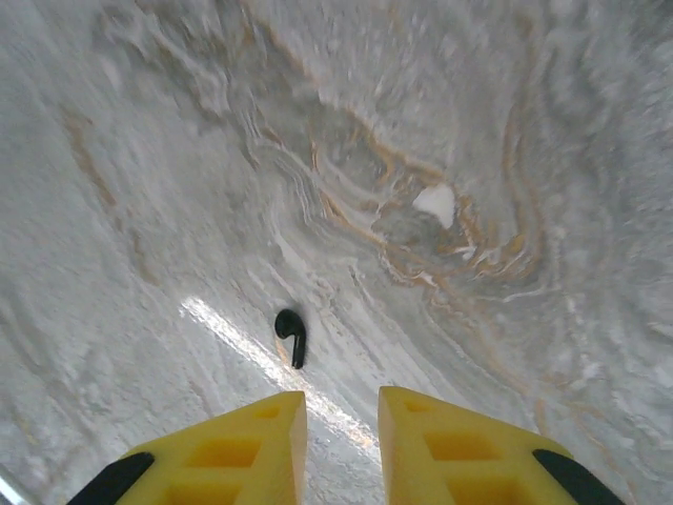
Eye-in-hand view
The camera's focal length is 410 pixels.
**distance camera pixel <645, 366>
Give it in millimeters. Roughly is fine. Tell me briefly.**
184 millimetres, roughly.

**Could you estimate how far pixel <204, 311> is from the camera (millimeters)? Roughly is fine. Answer in a sentence.**
It's about 230 millimetres away.

**I need to know if pixel <130, 356> is closer than 120 millimetres to the camera.**
no

**Taking depth into account, what's the distance between pixel <65, 296> and pixel <130, 356> (millimeters)? Roughly is fine. Tell me briefly.**
approx 57 millimetres

**Work out how far pixel <517, 391> is from the camera's viewpoint. Give it in millimeters. Roughly is fine. Tell me briefly.**
About 196 millimetres from the camera.

**Please tell me the depth of pixel <34, 233> as seen from the camera. Give it in millimeters. Roughly is fine. Answer in a sentence.**
That's 254 millimetres.

**Tell me how far it is between pixel <67, 339> and pixel <517, 391>. Give it in millimeters. Roughly is fine. Tell me briefly.**
Roughly 260 millimetres.

**Find the distance between pixel <67, 339> and the camera. Give it in millimeters. Roughly is fine. Tell me briefly.**
Roughly 251 millimetres.

